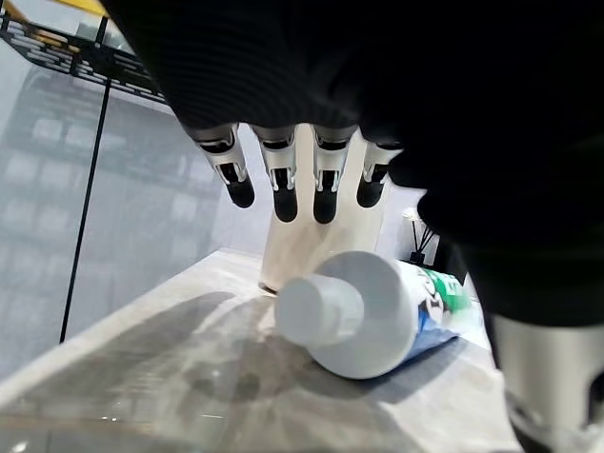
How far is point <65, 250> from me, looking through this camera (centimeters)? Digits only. 45
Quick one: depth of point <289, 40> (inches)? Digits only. 2
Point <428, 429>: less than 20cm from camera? Yes
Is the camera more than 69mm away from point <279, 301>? Yes
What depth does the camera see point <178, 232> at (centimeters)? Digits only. 48
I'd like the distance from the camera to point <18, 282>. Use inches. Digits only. 17
